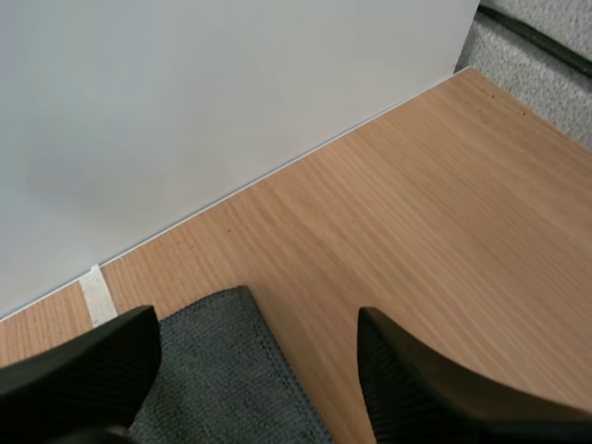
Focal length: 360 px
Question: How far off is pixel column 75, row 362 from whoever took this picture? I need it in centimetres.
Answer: 7.3 centimetres

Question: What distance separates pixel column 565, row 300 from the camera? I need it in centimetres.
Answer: 16.5 centimetres

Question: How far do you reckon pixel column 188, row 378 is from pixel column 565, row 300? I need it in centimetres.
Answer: 17.7 centimetres

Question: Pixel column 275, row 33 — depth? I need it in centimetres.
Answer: 14.1 centimetres

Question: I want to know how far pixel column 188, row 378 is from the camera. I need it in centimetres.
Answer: 15.9 centimetres

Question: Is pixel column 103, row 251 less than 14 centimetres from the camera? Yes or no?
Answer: no

